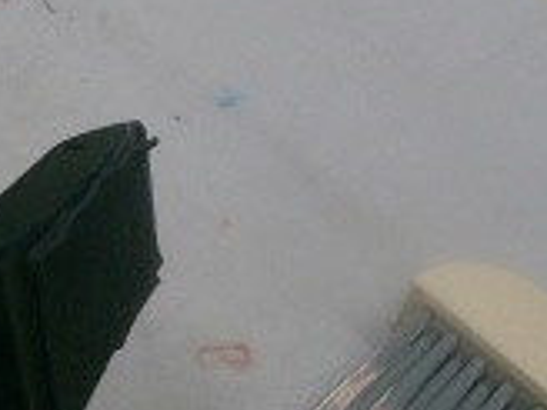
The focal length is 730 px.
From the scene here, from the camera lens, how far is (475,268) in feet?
0.67

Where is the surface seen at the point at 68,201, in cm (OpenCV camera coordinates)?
(-2.2, -0.1, 8.2)

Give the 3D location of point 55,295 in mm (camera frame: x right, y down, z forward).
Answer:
(-21, 9, 76)

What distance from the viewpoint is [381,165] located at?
261 millimetres

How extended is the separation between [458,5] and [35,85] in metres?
0.21

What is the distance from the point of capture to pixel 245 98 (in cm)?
27.0

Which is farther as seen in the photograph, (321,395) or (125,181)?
(321,395)

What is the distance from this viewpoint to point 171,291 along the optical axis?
8.13 inches

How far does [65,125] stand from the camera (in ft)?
0.79

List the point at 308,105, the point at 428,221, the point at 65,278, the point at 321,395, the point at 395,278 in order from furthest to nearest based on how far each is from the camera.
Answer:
the point at 308,105 > the point at 428,221 > the point at 395,278 > the point at 321,395 > the point at 65,278

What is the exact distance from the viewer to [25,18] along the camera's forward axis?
0.28 m

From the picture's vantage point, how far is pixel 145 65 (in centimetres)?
27.0

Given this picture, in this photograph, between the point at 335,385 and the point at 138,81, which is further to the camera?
the point at 138,81

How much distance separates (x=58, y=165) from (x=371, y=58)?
0.23 meters

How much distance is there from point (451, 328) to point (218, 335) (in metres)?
0.06

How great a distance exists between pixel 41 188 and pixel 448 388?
13.5 centimetres

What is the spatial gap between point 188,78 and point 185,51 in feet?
0.05

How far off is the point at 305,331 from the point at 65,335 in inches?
5.24

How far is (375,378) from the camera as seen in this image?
192 mm

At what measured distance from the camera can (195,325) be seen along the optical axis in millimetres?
201

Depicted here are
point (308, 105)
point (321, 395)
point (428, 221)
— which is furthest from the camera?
point (308, 105)

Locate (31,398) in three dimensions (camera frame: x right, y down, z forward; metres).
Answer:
(-0.023, 0.018, 0.074)

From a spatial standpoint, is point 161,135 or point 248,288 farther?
point 161,135
